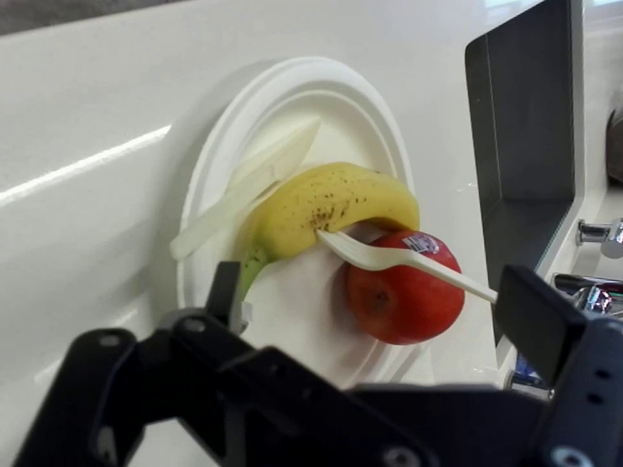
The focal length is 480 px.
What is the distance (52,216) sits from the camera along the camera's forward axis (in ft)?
0.595

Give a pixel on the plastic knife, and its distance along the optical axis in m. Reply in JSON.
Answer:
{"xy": [241, 195], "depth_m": 0.242}

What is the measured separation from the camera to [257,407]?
0.282 ft

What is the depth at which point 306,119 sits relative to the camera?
295 millimetres

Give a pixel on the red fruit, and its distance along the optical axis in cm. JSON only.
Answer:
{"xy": [404, 298], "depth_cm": 30.1}

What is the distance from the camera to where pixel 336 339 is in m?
0.332

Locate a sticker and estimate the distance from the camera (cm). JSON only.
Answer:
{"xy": [420, 244], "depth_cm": 30.8}

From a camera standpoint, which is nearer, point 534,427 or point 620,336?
point 534,427

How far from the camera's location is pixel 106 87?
19.5 cm

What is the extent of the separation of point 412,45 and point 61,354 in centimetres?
34.5

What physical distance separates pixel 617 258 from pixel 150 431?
92.2 centimetres

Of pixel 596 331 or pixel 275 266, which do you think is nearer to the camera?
pixel 596 331

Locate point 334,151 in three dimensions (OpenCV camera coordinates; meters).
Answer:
(0.015, -0.054, 0.314)

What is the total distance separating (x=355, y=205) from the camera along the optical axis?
285 millimetres

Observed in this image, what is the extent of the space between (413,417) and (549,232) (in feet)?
3.052

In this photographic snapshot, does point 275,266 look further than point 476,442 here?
Yes

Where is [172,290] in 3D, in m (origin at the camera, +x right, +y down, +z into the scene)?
(-0.069, 0.028, 0.229)

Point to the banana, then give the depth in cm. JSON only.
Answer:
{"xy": [342, 195], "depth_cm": 27.7}

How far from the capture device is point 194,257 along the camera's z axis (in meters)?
0.226

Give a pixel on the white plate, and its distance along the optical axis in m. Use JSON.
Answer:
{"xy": [307, 71], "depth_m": 0.276}

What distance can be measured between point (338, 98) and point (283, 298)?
0.438ft

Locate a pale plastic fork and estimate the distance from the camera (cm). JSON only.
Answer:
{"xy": [378, 257], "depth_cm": 28.2}

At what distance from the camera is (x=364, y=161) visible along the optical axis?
340 millimetres
